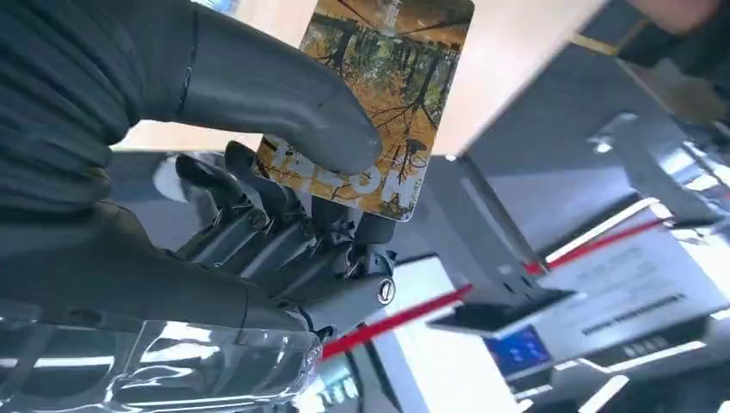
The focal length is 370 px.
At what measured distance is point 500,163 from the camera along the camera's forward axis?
9.258 feet

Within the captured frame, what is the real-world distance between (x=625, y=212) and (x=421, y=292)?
13.151 feet

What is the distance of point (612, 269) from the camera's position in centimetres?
632.7

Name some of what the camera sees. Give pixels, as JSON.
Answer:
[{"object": "card", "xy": [387, 86]}]

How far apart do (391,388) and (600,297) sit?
497.5 centimetres

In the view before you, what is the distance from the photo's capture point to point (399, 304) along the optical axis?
3558 millimetres

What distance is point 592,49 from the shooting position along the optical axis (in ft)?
6.614

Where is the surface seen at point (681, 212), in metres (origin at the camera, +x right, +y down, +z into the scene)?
(2.316, 0.015, 2.698)

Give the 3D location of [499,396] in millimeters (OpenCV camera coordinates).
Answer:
(1247, 1735, 3436)

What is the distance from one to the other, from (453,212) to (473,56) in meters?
1.021

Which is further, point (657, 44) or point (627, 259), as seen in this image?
point (627, 259)

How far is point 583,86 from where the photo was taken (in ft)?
7.704

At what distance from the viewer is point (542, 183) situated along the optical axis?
3.625 meters

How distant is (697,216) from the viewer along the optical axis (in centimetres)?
261.2

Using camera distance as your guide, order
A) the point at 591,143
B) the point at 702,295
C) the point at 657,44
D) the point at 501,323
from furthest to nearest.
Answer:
the point at 702,295, the point at 591,143, the point at 657,44, the point at 501,323

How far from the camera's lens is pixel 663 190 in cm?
279.1

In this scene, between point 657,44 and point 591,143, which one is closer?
point 657,44

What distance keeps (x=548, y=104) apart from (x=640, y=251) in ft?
16.489
